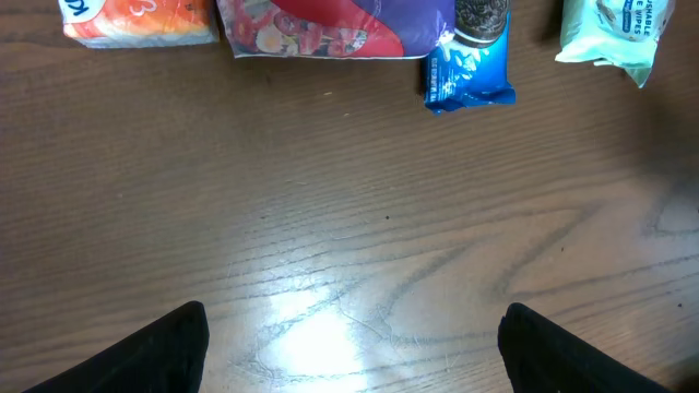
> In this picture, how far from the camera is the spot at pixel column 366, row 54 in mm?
I'd estimate 190 millimeters.
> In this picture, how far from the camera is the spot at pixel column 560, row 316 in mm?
I'd estimate 286 millimeters.
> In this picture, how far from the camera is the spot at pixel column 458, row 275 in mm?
I'd estimate 266 millimeters.
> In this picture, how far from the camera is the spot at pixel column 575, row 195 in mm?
I'd estimate 272 millimeters.
